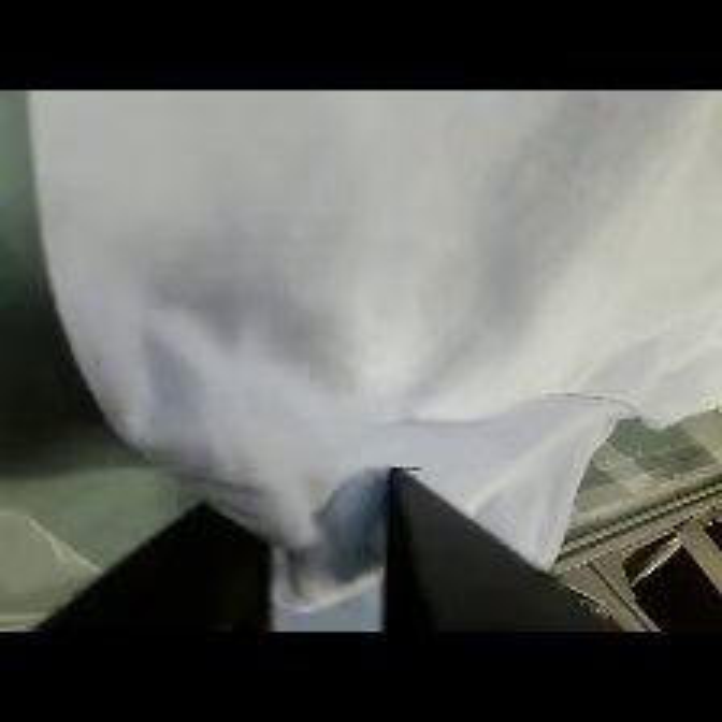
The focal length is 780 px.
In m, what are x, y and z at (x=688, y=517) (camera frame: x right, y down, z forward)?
(0.237, 0.097, 0.522)

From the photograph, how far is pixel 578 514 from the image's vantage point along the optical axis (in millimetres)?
376

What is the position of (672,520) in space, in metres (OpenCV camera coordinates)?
(0.218, 0.096, 0.504)

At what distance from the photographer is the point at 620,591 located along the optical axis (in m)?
0.465

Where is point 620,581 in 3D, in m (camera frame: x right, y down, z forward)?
(0.172, 0.126, 0.469)

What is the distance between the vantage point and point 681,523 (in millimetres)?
527

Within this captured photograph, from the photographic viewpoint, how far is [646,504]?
0.444m

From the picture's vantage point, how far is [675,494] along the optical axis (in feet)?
1.530

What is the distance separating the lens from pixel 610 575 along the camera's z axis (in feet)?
1.530

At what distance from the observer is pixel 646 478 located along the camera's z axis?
0.396 metres

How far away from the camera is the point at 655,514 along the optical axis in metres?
0.475

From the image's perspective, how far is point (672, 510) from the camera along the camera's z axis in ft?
1.618
